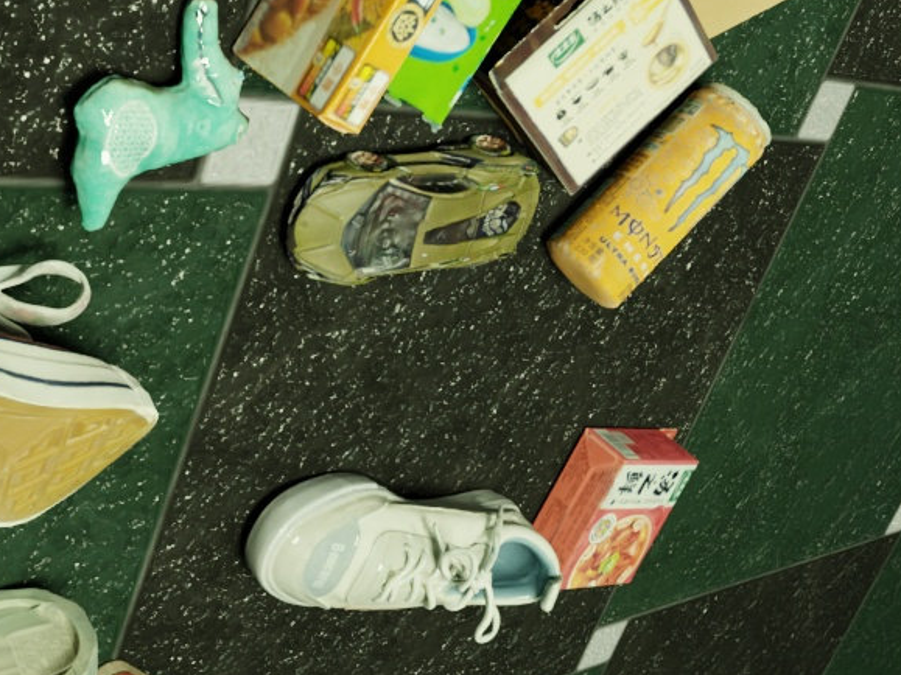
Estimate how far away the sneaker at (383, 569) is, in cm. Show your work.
Edge pixels: (253, 523), (561, 587)
True size across the view ≈ 19.2 cm
Size in pixels = √((561 - 253)² + (587 - 523)²) = 315 px
Focal length ≈ 1430 px
Distance = focal length · true size / size in pixels = 1430 · 19.2 / 315 = 87.2 cm
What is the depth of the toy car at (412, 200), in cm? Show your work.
Edge pixels: (284, 234), (541, 191)
True size across the view ≈ 13.7 cm
Size in pixels = √((541 - 284)² + (234 - 191)²) = 261 px
Distance = focal length · true size / size in pixels = 1430 · 13.7 / 261 = 75.1 cm
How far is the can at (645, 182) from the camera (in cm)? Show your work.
Edge pixels: (748, 100), (572, 284)
True size across the view ≈ 15.5 cm
Size in pixels = √((748 - 572)² + (284 - 100)²) = 255 px
Distance = focal length · true size / size in pixels = 1430 · 15.5 / 255 = 86.9 cm
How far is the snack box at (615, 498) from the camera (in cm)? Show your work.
Edge pixels: (652, 428), (560, 589)
True size across the view ≈ 13.7 cm
Size in pixels = √((652 - 560)² + (589 - 428)²) = 185 px
Distance = focal length · true size / size in pixels = 1430 · 13.7 / 185 = 105.9 cm
